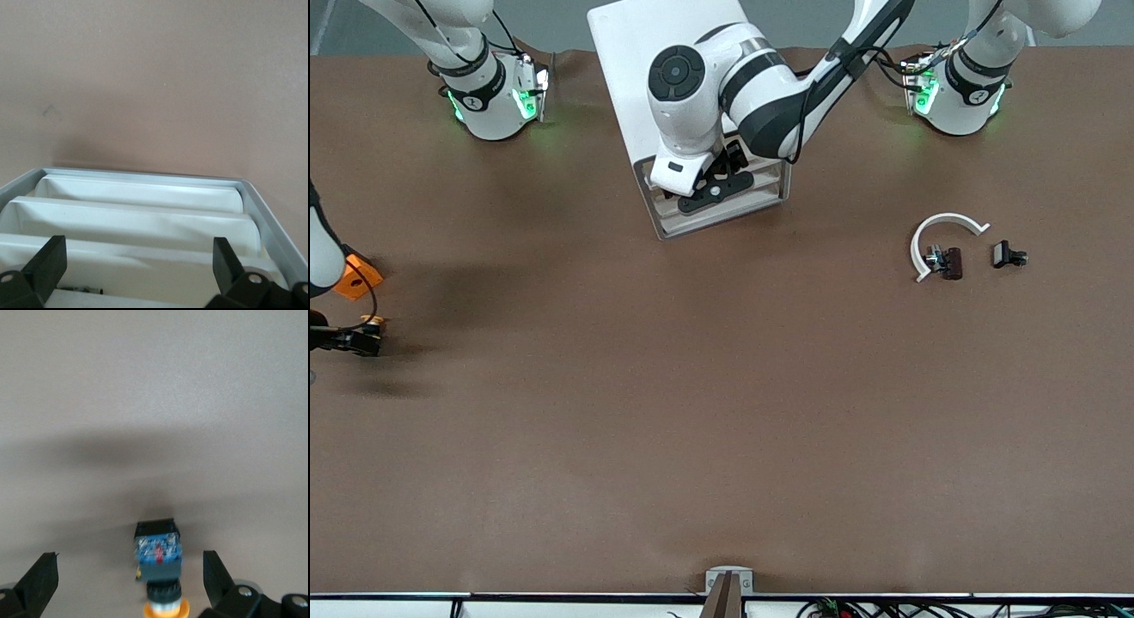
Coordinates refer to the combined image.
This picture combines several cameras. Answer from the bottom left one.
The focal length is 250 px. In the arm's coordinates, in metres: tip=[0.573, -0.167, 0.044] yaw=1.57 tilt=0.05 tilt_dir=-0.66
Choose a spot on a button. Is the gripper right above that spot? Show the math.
Button: pixel (159, 557)
Where the gripper would land: (133, 533)
Error right in the picture ≈ 0.020 m
Error up in the picture ≈ -0.013 m
Picture right, in the arm's axes = (cos(yaw), sin(yaw)) = (cos(1.57), sin(1.57)) = (0.001, 1.000)
Picture up, in the arm's axes = (-sin(yaw), cos(yaw)) = (-1.000, 0.001)
Move = error right · picture right + error up · picture up = 0.020 · (0.001, 1.000) + (-0.013) · (-1.000, 0.001) = (0.013, 0.020) m
Target = tip + move = (0.573, -0.167) + (0.013, 0.020) = (0.586, -0.147) m
Distance to move = √(0.013² + 0.020²) = 0.024 m
Lined up (within 0.02 m)? 0.024 ≥ 0.02, so no
